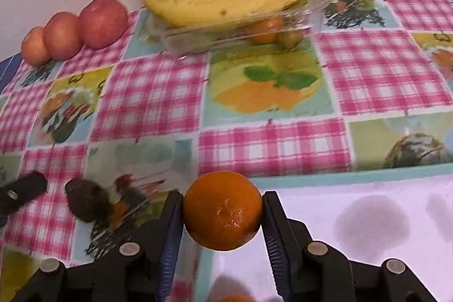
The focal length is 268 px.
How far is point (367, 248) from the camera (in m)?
0.152
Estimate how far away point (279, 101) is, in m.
0.227
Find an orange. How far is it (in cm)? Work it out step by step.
Pixel: (223, 210)
Endpoints: (183, 210), (262, 210)
Size in the image = 262 - 183 = 79 px
Actual size ≈ 3.3 cm
Distance from the camera = focal length * actual size / size in the image = 268 * 3.3 / 79 = 11.2 cm
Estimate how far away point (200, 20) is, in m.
0.232
